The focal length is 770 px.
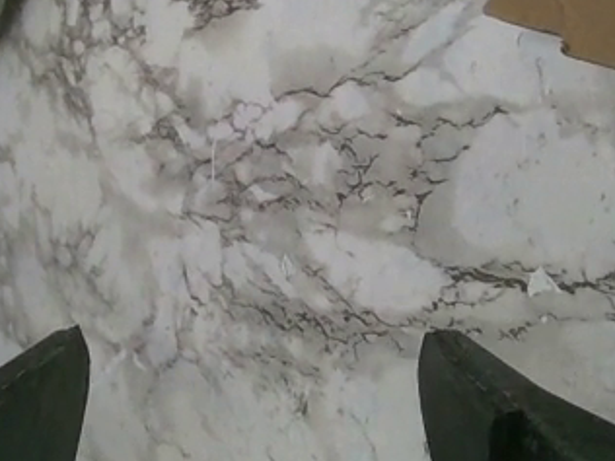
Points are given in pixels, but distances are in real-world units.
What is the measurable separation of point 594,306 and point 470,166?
0.059 meters

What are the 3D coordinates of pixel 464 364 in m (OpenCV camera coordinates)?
(0.024, 0.021, 0.120)

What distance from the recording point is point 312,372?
0.295 metres

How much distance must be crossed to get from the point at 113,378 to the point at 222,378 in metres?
0.132

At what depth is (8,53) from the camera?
0.681 metres

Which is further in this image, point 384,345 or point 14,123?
point 14,123

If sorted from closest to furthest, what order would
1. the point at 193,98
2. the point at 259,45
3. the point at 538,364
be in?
the point at 538,364
the point at 259,45
the point at 193,98

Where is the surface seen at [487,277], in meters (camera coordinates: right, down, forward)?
(0.053, 0.014, 0.227)

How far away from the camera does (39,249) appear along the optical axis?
1.922 ft

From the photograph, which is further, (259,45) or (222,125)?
(222,125)

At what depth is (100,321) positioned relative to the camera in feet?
1.564

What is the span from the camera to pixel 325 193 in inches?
11.53

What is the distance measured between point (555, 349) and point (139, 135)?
29.6cm

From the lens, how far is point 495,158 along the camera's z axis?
0.227 m

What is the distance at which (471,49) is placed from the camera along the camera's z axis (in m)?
0.235

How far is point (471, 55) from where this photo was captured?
0.235 metres

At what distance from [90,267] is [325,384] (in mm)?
258

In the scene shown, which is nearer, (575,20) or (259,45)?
(575,20)

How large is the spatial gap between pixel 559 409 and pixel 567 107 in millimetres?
127

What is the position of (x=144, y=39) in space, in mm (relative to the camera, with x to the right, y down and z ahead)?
(-93, -109, 437)

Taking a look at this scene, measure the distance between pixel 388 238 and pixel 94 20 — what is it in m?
0.327

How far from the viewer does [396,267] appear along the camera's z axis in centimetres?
25.9

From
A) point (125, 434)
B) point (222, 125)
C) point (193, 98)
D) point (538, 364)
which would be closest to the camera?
point (538, 364)
